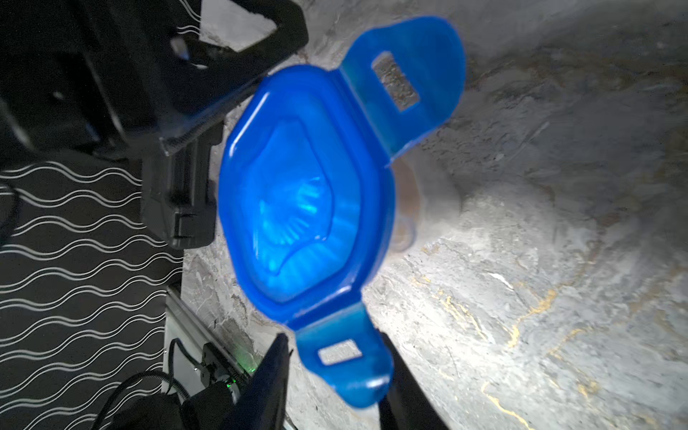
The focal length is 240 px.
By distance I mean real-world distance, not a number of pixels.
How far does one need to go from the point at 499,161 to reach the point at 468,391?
0.515 feet

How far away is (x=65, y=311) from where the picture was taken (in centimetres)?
41.0

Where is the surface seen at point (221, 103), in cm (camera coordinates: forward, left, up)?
(9.5, 4.4, 3.9)

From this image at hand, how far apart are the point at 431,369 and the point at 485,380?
37 mm

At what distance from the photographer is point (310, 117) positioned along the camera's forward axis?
0.236 feet

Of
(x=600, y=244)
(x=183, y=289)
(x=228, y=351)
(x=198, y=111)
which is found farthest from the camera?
(x=183, y=289)

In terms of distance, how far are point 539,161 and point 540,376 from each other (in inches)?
5.00

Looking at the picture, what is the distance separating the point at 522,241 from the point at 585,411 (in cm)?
9.4

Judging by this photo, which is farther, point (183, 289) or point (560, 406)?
point (183, 289)

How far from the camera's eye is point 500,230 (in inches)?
6.51

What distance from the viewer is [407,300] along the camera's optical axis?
20.4 cm

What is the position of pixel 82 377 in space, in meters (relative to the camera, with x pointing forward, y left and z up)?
(0.444, 0.463, -0.291)

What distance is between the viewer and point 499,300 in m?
0.17

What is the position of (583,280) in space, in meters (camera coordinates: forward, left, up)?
(0.141, -0.147, -0.038)

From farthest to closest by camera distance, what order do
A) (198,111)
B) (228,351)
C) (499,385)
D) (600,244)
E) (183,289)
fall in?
(183,289) → (228,351) → (499,385) → (600,244) → (198,111)

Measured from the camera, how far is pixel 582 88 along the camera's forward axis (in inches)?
5.59

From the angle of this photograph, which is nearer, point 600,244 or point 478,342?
point 600,244

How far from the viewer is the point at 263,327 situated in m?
0.32

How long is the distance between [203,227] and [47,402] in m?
0.40

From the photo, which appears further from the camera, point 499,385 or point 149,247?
point 149,247

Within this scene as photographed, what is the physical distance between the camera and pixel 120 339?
1.570 feet

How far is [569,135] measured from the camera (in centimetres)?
14.5
